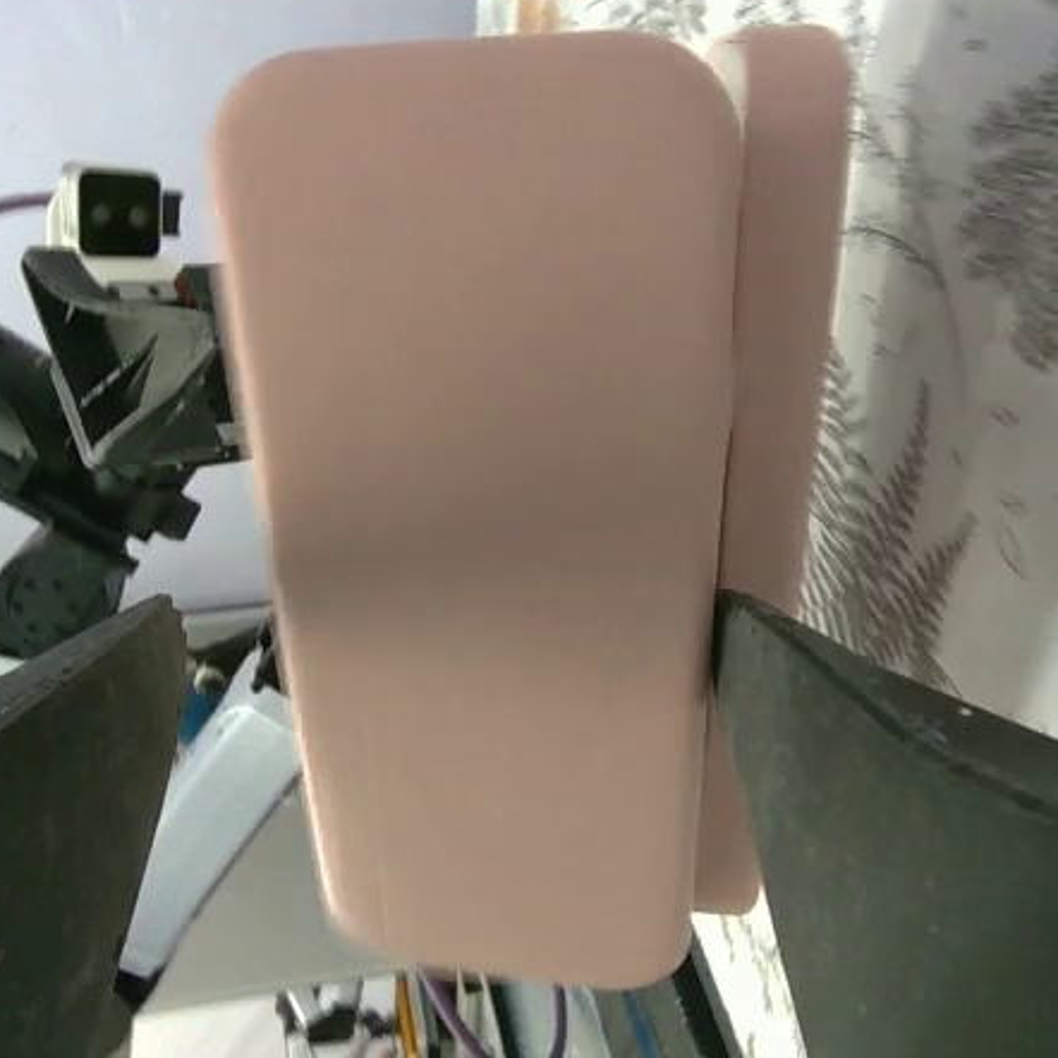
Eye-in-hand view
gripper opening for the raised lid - 64 millimetres
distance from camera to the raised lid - 128 millimetres
